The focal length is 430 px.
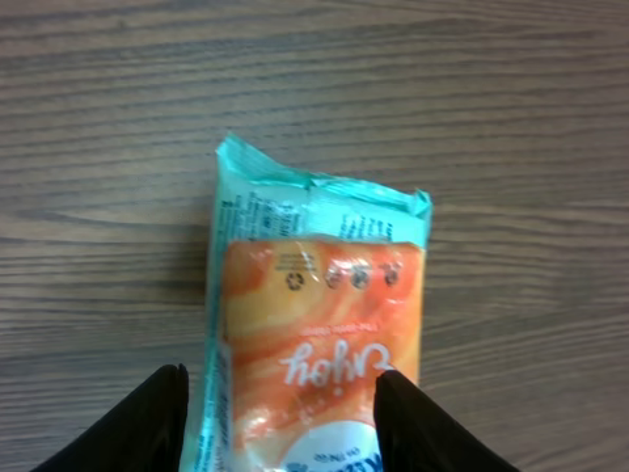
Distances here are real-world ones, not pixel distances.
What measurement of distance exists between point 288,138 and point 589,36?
22.8 centimetres

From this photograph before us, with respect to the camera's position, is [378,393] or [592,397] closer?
[378,393]

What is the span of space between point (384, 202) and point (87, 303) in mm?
165

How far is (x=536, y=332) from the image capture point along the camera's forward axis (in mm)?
290

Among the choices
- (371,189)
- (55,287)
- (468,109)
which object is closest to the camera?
(371,189)

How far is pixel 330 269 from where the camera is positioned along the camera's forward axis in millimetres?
112

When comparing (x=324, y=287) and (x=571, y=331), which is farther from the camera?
(x=571, y=331)

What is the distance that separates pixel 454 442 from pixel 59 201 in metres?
0.22

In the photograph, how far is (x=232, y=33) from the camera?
237mm

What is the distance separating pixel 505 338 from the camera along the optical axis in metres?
0.28

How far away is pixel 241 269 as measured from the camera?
0.11m

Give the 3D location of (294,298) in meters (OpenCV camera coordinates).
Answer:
(-0.005, 0.016, 0.110)

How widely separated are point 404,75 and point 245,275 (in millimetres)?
205

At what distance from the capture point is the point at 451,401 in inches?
10.70

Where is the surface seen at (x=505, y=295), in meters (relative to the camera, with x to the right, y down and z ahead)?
(0.123, 0.039, 0.283)

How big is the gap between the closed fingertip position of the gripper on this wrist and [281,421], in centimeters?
2.2

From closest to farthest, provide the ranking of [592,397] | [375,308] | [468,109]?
[375,308]
[468,109]
[592,397]

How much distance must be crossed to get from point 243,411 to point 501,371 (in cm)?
22.5

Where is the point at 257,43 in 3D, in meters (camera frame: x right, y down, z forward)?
(-0.033, -0.110, 0.241)

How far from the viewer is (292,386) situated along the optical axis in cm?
11.1

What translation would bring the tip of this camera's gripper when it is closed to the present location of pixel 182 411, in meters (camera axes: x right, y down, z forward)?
(-0.022, 0.004, -0.003)

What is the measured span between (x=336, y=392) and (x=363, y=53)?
0.21m

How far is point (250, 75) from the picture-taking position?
239 millimetres

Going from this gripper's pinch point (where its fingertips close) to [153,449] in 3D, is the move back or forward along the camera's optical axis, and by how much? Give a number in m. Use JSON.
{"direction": "back", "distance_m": 0.021}

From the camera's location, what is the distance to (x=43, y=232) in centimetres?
20.8

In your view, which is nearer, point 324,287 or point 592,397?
point 324,287

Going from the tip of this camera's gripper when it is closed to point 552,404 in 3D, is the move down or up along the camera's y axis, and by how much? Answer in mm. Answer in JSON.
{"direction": "down", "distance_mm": 77}
